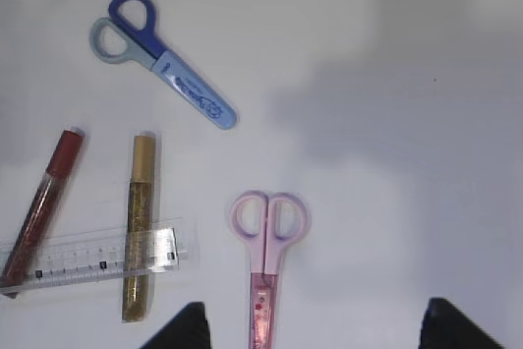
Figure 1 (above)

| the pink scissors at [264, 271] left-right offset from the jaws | 0.030 m left. |
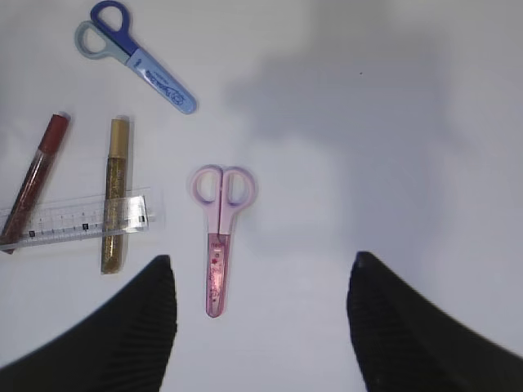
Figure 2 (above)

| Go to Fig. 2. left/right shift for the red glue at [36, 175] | 0.186 m left. |
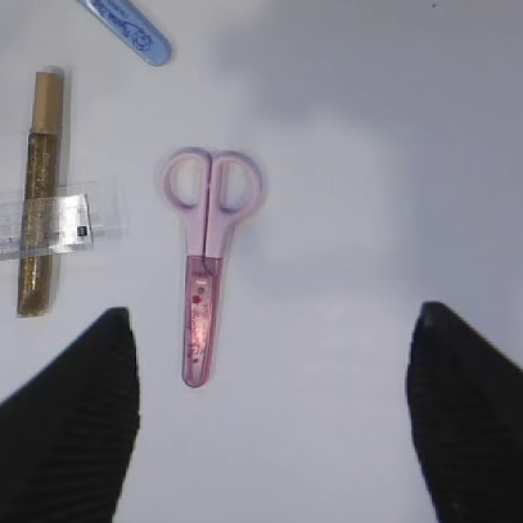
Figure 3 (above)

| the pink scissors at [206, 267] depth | 0.327 m. |
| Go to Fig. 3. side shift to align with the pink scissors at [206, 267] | 0.030 m left. |
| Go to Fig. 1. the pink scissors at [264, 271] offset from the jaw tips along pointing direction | 0.184 m. |
